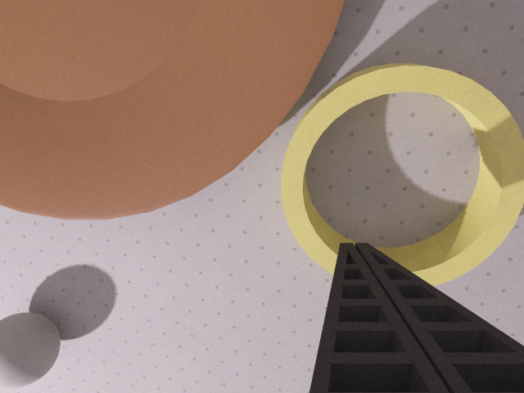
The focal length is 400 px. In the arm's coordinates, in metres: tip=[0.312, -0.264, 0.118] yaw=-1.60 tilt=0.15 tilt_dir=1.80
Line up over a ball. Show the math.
Ball: pixel (26, 348)
Spot straight below the gripper: (348, 217)
Error right in the image: about -0.163 m
Error up in the image: about -0.071 m
Image right, in the arm's axes = (cos(yaw), sin(yaw)) = (cos(-1.60), sin(-1.60)) = (-0.029, -1.000)
Image up, in the arm's axes = (-sin(yaw), cos(yaw)) = (1.000, -0.029)
Move = error right * image right + error up * image up = -0.163 * (-0.029, -1.000) + (-0.071) * (1.000, -0.029) = (-0.066, 0.165) m
New position = tip + move = (0.312, -0.264) + (-0.066, 0.165) = (0.246, -0.099) m
Length of the move = sqrt((-0.066)^2 + 0.165^2) = 0.178 m
Lined up before the move (within 0.02 m)? 0.178 >= 0.02, so no
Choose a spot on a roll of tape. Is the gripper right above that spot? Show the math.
Roll of tape: pixel (485, 201)
Spot straight below the gripper: (348, 217)
Error right in the image: about 0.055 m
Error up in the image: about 0.017 m
Image right, in the arm's axes = (cos(yaw), sin(yaw)) = (cos(-1.60), sin(-1.60)) = (-0.029, -1.000)
Image up, in the arm's axes = (-sin(yaw), cos(yaw)) = (1.000, -0.029)
Move = error right * image right + error up * image up = 0.055 * (-0.029, -1.000) + 0.017 * (1.000, -0.029) = (0.015, -0.055) m
New position = tip + move = (0.312, -0.264) + (0.015, -0.055) = (0.327, -0.319) m
Length of the move = sqrt(0.015^2 + (-0.055)^2) = 0.057 m
Lined up (within 0.02 m)? 0.057 >= 0.02, so no
